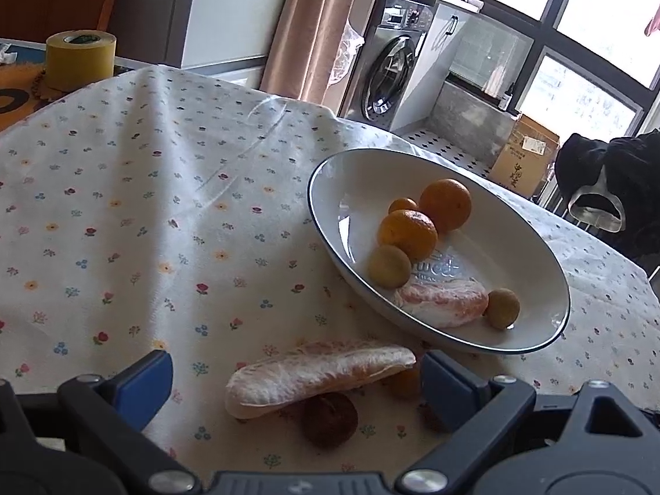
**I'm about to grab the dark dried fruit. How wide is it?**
Looks like 0.027 meters.

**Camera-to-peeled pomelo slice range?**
About 0.183 meters from the camera.

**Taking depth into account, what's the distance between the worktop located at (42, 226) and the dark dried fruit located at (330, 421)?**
Close to 0.204 meters.

